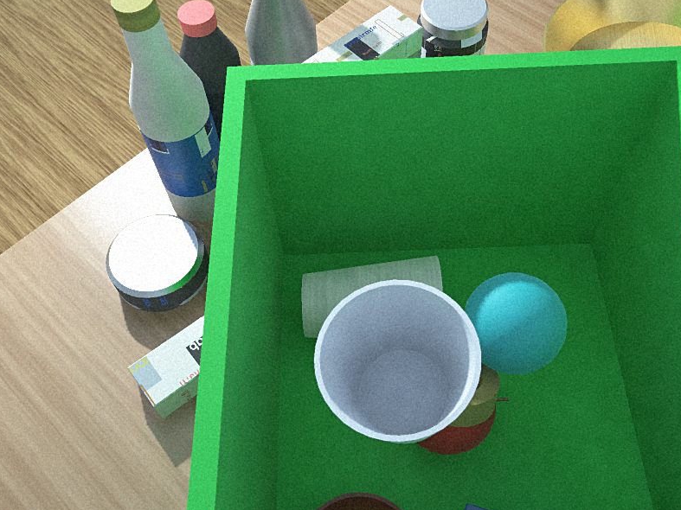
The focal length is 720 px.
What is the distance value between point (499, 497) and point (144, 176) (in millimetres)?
440

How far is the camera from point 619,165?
21.47 inches

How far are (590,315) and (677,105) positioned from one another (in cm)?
20.8

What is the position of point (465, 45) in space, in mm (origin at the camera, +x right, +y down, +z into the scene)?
(111, -187, 639)

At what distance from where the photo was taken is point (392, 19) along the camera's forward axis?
0.55m

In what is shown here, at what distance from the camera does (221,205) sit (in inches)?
16.22

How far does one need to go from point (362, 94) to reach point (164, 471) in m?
0.32

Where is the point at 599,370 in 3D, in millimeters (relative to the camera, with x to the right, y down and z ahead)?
(208, 93, 578)

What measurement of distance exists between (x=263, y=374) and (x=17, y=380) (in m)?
0.24

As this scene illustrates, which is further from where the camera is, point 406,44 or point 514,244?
point 514,244

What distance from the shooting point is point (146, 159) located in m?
0.72

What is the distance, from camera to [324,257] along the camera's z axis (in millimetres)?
645

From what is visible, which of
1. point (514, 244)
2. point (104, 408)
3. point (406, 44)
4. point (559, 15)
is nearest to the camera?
point (406, 44)

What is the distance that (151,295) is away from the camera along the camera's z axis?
599 mm

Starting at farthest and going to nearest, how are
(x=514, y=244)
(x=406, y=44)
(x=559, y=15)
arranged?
(x=559, y=15) > (x=514, y=244) > (x=406, y=44)

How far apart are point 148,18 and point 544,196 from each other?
12.96 inches

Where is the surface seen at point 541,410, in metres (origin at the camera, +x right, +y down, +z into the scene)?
(0.157, 0.122, 0.563)

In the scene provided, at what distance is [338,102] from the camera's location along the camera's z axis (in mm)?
482

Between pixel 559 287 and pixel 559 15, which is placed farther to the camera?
pixel 559 15

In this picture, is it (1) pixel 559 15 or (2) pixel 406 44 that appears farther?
(1) pixel 559 15

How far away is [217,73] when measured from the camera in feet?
2.00

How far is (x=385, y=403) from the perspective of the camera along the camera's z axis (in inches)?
17.74

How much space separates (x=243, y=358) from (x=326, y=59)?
237mm
